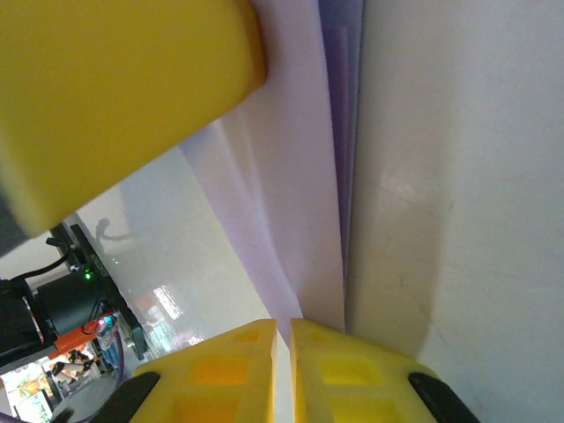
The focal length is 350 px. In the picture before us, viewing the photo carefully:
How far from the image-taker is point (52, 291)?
37.3 centimetres

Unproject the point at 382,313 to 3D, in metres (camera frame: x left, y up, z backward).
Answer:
(-0.021, -0.021, -0.071)

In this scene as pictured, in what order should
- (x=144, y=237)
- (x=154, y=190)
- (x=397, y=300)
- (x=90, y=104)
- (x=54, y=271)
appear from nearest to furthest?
(x=90, y=104), (x=397, y=300), (x=154, y=190), (x=144, y=237), (x=54, y=271)

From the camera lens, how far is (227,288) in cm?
13.2

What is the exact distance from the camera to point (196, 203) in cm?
12.4

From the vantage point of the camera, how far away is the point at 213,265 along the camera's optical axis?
0.135m

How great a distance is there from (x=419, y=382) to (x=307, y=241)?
35mm

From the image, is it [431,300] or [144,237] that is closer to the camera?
[431,300]

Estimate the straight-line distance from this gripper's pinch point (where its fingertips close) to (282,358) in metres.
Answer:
0.027

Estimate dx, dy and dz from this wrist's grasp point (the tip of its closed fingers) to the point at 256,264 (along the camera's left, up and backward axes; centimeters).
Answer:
(0.8, 1.8, -0.8)

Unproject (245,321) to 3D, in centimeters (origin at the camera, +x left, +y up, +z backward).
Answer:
(1.3, -4.2, -13.1)

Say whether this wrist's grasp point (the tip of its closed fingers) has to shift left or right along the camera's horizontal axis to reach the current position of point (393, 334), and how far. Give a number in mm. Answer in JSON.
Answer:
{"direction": "right", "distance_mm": 22}

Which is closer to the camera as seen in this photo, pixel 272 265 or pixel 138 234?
pixel 272 265

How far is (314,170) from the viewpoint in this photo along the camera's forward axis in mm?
68

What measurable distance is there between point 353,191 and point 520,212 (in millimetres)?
27

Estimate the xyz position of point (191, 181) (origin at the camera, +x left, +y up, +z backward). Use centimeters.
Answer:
(3.1, 1.0, -12.1)

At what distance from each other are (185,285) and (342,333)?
11.2 cm

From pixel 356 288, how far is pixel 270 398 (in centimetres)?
2.8

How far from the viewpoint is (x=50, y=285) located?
0.379 metres

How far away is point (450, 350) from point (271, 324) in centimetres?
4.1

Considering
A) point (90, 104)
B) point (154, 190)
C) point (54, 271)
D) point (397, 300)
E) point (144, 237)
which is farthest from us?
point (54, 271)

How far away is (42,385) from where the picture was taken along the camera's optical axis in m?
3.645

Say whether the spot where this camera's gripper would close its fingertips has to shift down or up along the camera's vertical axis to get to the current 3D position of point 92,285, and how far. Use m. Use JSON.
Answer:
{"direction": "down", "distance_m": 0.050}

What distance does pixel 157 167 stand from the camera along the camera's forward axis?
144 millimetres

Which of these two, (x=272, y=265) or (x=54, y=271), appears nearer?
(x=272, y=265)

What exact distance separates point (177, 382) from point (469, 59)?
0.067 m

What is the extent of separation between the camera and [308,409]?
54 mm
